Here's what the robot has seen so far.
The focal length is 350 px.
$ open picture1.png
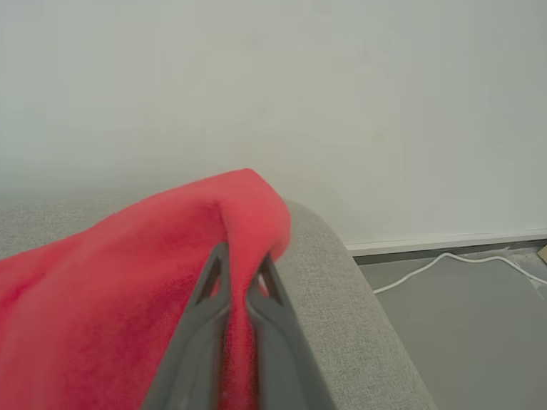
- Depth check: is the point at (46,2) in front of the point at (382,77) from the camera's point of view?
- yep
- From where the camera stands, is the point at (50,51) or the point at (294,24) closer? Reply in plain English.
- The closer one is the point at (50,51).
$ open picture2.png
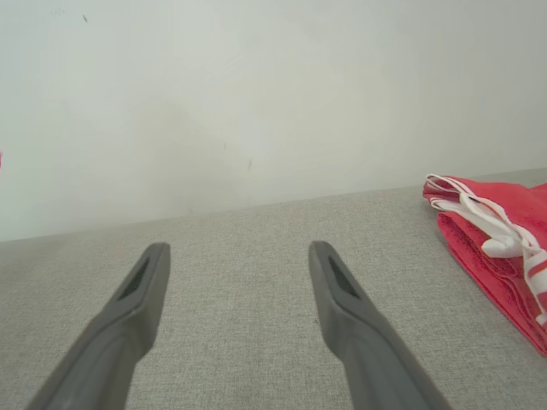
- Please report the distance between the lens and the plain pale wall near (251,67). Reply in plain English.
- Estimated at 47.0 centimeters.
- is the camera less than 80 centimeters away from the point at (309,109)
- yep
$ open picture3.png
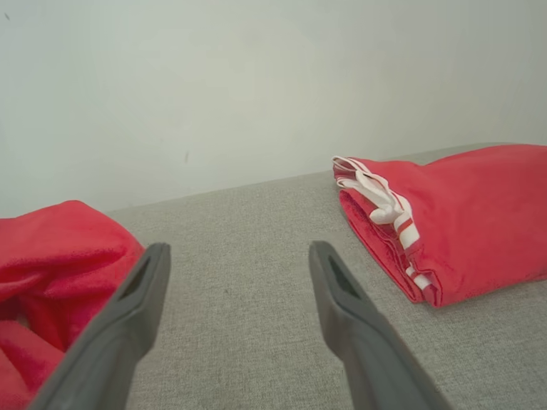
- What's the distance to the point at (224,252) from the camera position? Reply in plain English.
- About 27.4 centimeters from the camera.
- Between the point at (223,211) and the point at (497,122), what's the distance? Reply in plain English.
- Close to 46.5 centimeters.
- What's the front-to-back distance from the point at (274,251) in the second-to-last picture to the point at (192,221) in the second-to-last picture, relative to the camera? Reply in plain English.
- The point at (192,221) in the second-to-last picture sits 8.8 centimeters further back.
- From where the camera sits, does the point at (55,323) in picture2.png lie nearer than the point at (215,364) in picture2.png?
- nope
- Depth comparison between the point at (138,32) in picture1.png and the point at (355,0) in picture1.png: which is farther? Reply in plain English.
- That would be the point at (355,0) in picture1.png.
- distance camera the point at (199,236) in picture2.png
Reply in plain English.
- That's 33.9 centimeters.
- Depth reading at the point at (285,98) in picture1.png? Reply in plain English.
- Looks like 43.2 centimeters.
